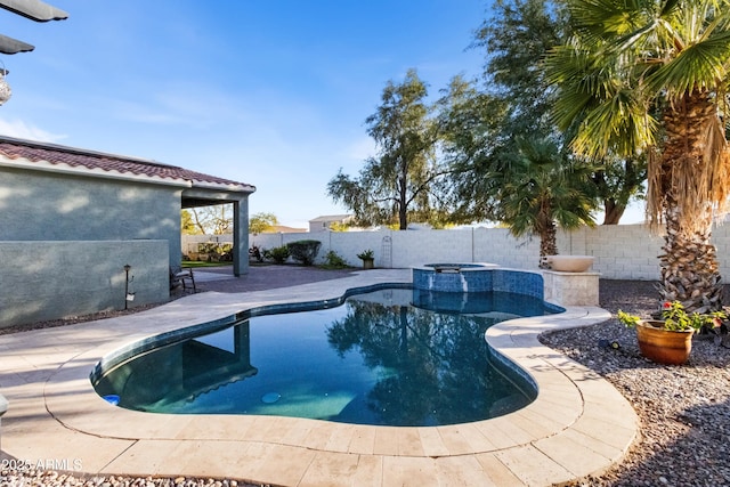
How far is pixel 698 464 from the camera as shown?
8.69 ft

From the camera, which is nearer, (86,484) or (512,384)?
(86,484)

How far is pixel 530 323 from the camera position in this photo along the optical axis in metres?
6.96

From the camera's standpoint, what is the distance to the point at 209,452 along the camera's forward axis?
112 inches

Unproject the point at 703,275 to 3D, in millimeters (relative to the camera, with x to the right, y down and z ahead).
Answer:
(6025, 569, 6461)

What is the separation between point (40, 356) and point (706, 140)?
11.2 m

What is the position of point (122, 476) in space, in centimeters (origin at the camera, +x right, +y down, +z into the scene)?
(-172, 165, 257)

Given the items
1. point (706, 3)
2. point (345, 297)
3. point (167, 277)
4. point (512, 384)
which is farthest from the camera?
point (345, 297)

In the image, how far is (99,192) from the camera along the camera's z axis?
1045cm

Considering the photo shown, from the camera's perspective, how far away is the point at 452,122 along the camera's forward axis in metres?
16.8

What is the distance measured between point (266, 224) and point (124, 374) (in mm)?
39697

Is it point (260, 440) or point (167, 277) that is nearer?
point (260, 440)

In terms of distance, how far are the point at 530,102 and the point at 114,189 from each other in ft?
49.2

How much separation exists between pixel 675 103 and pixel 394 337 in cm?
669

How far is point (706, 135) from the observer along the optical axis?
20.7ft

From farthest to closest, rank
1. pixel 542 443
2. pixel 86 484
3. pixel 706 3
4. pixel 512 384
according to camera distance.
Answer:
1. pixel 706 3
2. pixel 512 384
3. pixel 542 443
4. pixel 86 484

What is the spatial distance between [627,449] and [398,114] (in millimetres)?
20119

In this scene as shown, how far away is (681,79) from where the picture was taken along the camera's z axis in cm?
541

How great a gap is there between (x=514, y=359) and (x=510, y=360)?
0.27ft

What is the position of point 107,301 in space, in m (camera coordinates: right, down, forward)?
(-5.88, 1.33, 8.30)

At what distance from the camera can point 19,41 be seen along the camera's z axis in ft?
8.98

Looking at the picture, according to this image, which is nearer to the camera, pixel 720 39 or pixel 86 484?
pixel 86 484

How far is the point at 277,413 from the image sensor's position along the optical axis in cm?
420
